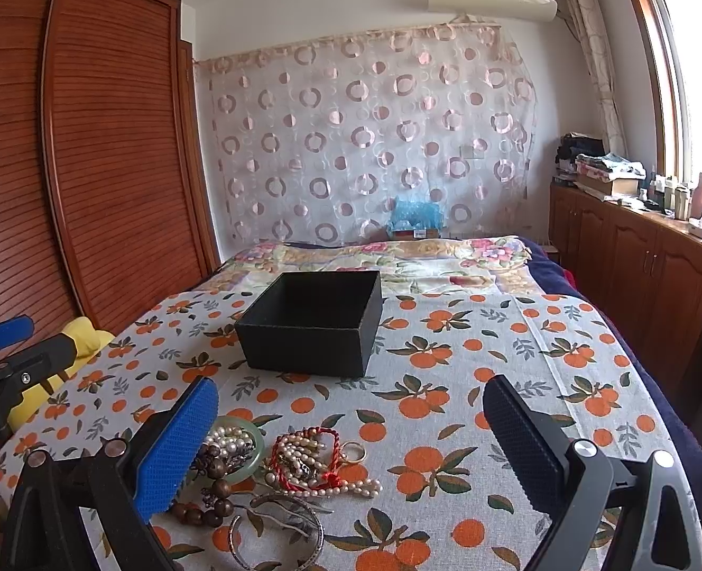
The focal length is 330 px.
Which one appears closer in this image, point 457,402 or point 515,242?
point 457,402

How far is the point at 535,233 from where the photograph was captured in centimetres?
200.7

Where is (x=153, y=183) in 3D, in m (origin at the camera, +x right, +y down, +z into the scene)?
(-0.781, -0.402, 1.071)

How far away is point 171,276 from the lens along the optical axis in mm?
1205

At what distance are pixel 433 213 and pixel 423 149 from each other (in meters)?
0.432

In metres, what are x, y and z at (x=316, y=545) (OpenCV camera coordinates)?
(-0.022, 0.160, 0.153)

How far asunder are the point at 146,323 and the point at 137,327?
0.057 ft

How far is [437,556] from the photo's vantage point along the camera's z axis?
0.454 feet

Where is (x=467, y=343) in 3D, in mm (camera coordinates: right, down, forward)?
(124, 61, 329)

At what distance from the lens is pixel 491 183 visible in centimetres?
193.7

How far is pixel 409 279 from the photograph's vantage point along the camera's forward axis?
1206mm

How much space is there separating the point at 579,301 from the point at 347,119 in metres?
1.957

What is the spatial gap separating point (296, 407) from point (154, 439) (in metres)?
0.219

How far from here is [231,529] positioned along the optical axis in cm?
16.1

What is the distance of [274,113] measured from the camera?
197.6 cm

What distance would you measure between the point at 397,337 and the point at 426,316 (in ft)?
0.187

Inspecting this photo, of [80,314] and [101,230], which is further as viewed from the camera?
[101,230]

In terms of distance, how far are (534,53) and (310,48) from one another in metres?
1.531

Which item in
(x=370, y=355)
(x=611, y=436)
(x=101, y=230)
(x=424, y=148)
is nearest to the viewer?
(x=611, y=436)

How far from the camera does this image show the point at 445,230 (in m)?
2.111

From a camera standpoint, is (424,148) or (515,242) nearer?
(515,242)

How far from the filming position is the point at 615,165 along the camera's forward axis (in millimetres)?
1160

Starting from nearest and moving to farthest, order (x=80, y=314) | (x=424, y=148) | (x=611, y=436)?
(x=611, y=436) → (x=80, y=314) → (x=424, y=148)
